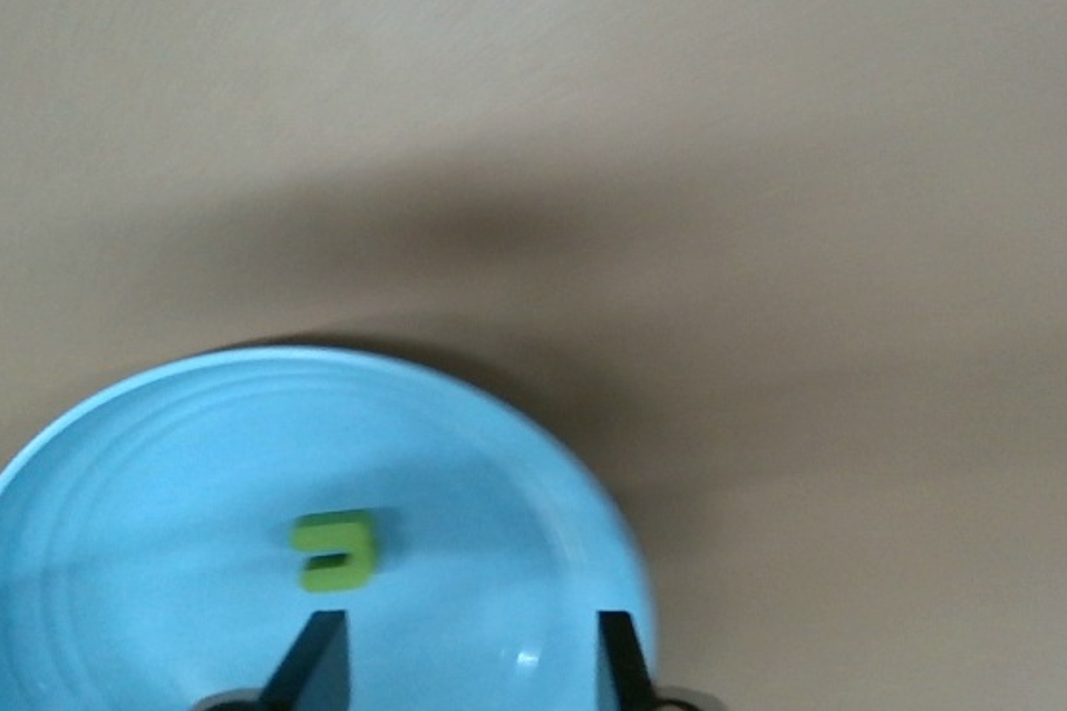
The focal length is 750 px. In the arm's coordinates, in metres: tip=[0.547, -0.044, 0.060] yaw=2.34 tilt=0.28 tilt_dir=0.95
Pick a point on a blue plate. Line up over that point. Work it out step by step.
Blue plate: pixel (69, 531)
Spot straight below the gripper: (470, 505)
Gap right in the image ≈ -0.116 m
Gap up in the image ≈ 0.000 m
Image right, in the arm's axes = (cos(yaw), sin(yaw)) = (cos(2.34), sin(2.34)) = (-0.696, 0.718)
Image up, in the arm's axes = (-sin(yaw), cos(yaw)) = (-0.718, -0.696)
Move = gap right × image right + gap up × image up = -0.116 × (-0.696, 0.718) + 0.000 × (-0.718, -0.696) = (0.081, -0.083) m
Target = tip + move = (0.547, -0.044) + (0.081, -0.083) = (0.628, -0.127) m
Distance to move = √(0.081² + (-0.083)²) = 0.116 m
Lined up to begin with (within 0.02 m)? 0.116 ≥ 0.02, so no
